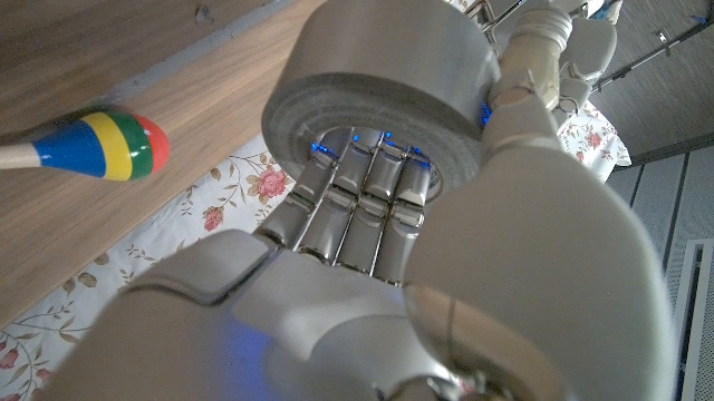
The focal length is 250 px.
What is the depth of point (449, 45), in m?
0.09
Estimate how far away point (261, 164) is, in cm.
52.2
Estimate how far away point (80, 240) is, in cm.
33.4
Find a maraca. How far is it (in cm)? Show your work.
Location: (84, 147)
Edge pixels: (82, 173), (88, 110)
Apparent size = √((88 - 82)² + (173 - 110)²) = 63 px
Actual size ≈ 5.0 cm
Depth = focal length · actual size / apparent size = 250 · 5.0 / 63 = 19.8 cm
